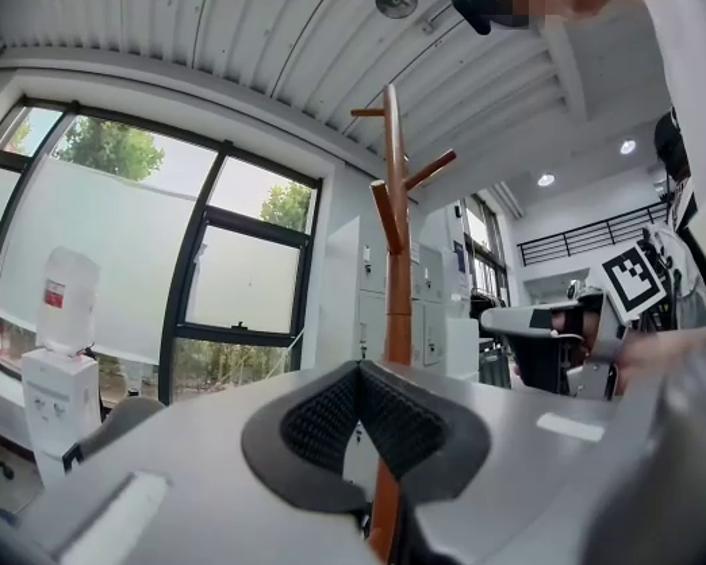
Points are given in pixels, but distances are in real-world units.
As the crow flies, the spot at (365, 354) to the spot at (502, 253) is 6.56 m.
The nearer to the camera, of the spot at (227, 276) and the spot at (277, 275), is the spot at (227, 276).
The distance between the camera and the spot at (444, 158) comes out to 0.25 m.
distance from the spot at (444, 158) to the spot at (277, 275) is roughly 1.54 m
